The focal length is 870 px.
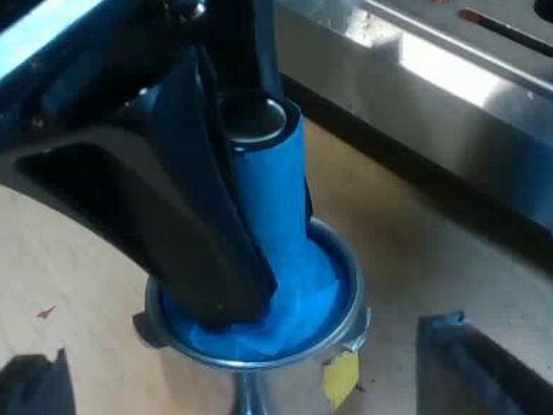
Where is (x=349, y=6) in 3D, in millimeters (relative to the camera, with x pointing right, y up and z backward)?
(24, 67, -293)

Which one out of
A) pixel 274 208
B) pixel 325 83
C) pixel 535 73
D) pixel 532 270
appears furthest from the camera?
pixel 325 83

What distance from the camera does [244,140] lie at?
0.661 feet

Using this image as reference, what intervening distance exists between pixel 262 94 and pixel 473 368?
0.119 meters

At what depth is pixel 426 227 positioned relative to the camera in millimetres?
297

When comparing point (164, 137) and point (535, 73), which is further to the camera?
point (535, 73)

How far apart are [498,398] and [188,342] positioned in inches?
5.14

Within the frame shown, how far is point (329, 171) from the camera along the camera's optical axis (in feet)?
1.045

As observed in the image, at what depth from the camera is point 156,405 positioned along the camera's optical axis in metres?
0.258

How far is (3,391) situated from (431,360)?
0.181 feet

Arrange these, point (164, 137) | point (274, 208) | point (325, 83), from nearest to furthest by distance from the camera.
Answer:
1. point (164, 137)
2. point (274, 208)
3. point (325, 83)

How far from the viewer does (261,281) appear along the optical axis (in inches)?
8.23

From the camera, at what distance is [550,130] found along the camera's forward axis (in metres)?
0.248

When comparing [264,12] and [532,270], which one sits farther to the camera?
[532,270]

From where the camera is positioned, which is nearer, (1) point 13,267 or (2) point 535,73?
(2) point 535,73

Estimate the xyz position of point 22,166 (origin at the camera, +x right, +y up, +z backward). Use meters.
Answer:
(-0.052, 0.008, -0.175)

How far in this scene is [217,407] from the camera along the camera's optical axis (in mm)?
229

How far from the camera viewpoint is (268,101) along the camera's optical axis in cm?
20.8

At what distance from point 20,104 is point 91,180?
0.027 m

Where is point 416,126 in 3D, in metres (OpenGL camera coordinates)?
(0.045, 0.026, -0.281)

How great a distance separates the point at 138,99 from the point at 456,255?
0.146 m

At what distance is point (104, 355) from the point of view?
27.1 centimetres
